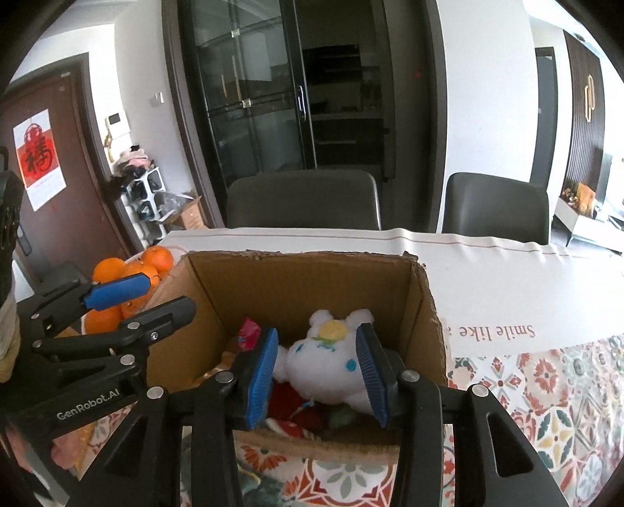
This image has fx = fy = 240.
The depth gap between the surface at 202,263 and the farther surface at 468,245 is 19.3 centimetres.
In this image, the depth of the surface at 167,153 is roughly 131.0 centimetres.
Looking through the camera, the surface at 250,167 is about 142.9 centimetres away.
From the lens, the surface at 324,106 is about 146.9 centimetres away.
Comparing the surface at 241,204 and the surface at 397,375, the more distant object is the surface at 241,204.
